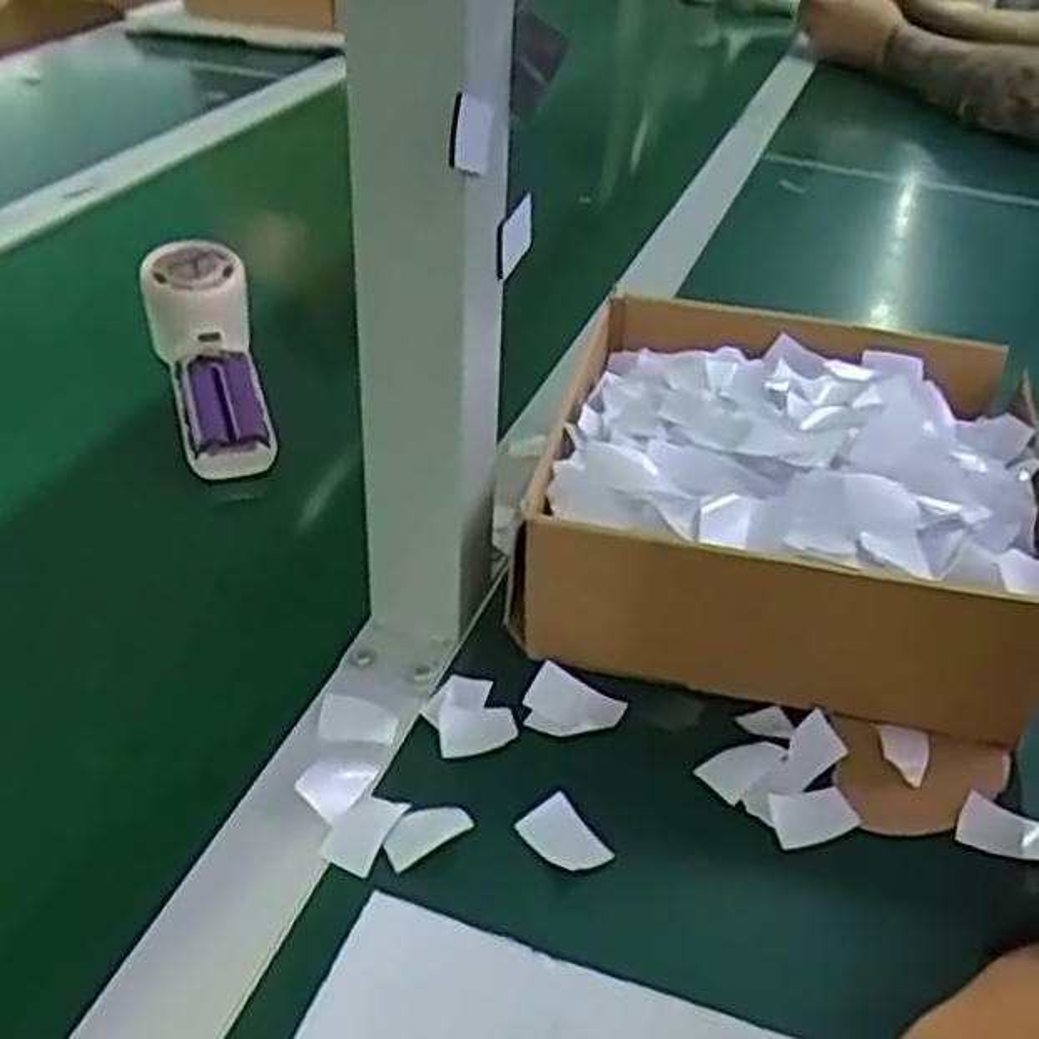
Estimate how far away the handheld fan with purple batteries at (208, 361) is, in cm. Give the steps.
Edge pixels: (186, 240), (230, 480)
Real size ≈ 13.3 cm
Size in the image = √((230 − 186)² + (480 − 240)²) = 244 px
Focal length ≈ 1090 px
Depth = focal length × real size ÷ size in the image = 1090 × 13.3 ÷ 244 = 59.4 cm
